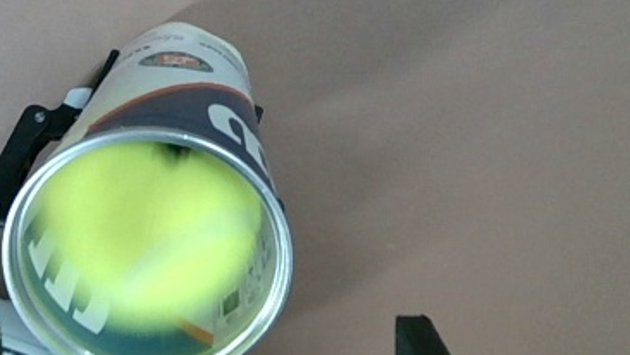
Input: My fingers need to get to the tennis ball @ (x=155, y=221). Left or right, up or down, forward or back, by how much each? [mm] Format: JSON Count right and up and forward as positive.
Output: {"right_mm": -16, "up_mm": 14, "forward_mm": 41}
